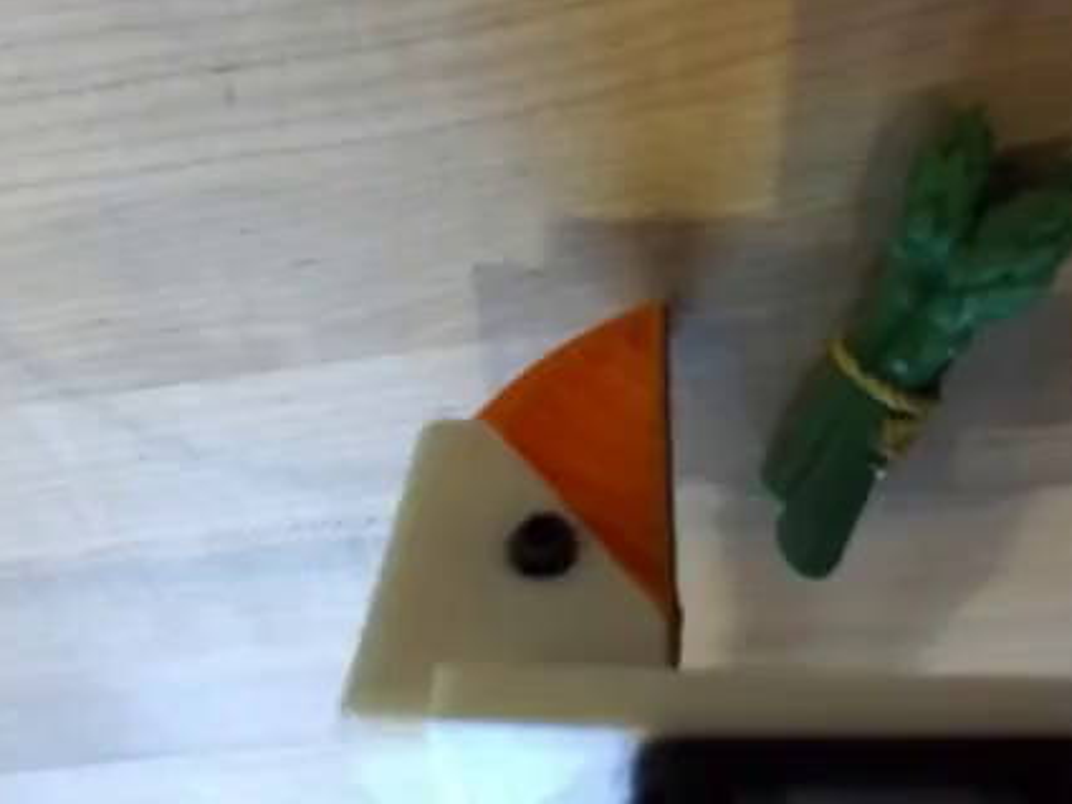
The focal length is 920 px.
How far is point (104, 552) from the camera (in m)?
0.222
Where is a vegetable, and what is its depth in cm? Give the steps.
Position in the image: (919, 337)
Endpoints: (776, 531), (1035, 142)
Size in pixels = √((1035 − 776)² + (531 − 142)²) = 467 px
Physical size ≈ 9.1 cm
Depth = focal length × physical size ÷ size in pixels = 920 × 9.1 ÷ 467 = 17.9 cm
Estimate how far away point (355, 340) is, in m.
0.190
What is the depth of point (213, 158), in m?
0.169
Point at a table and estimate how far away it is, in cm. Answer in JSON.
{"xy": [236, 198], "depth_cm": 17.3}
